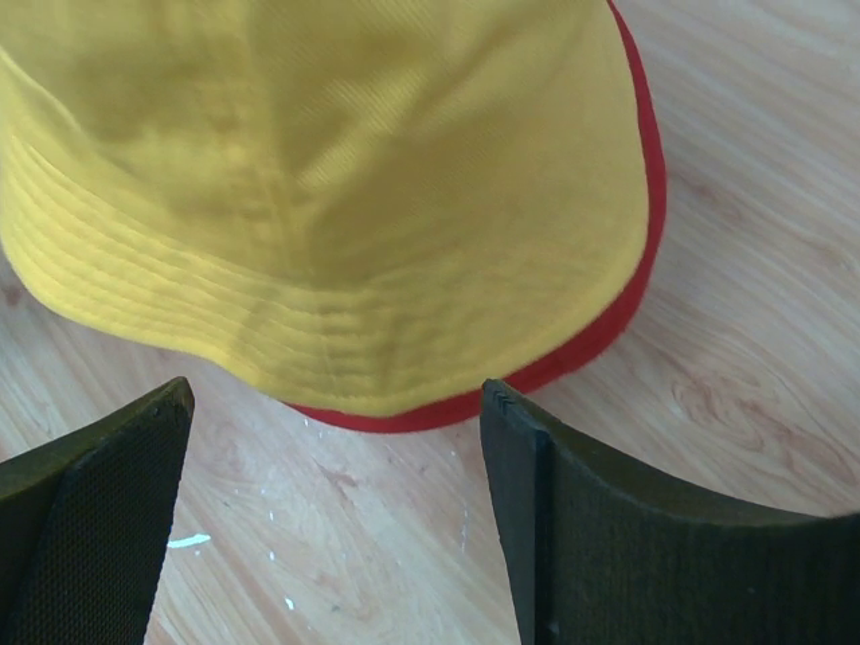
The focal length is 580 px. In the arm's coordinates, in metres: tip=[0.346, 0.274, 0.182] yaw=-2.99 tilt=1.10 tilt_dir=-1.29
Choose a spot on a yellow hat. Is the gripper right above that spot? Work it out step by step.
Yellow hat: at (331, 194)
Spot straight below the gripper: (352, 399)
Offset right in the image ≈ 0.010 m (as if seen from straight overhead; perspective puts the point's pixel left of the landing spot)
Offset up in the image ≈ 0.036 m
Image right, in the arm's axes = (cos(yaw), sin(yaw)) = (cos(-2.99), sin(-2.99)) = (-0.989, -0.151)
Image up, in the arm's axes = (-sin(yaw), cos(yaw)) = (0.151, -0.989)
Move = offset right · image right + offset up · image up = 0.010 · (-0.989, -0.151) + 0.036 · (0.151, -0.989) = (-0.004, -0.037) m
New position = tip + move = (0.346, 0.274) + (-0.004, -0.037) = (0.342, 0.237) m
Distance to move = √((-0.004)² + (-0.037)²) = 0.037 m
Lined up (within 0.02 m)? 0.037 ≥ 0.02, so no
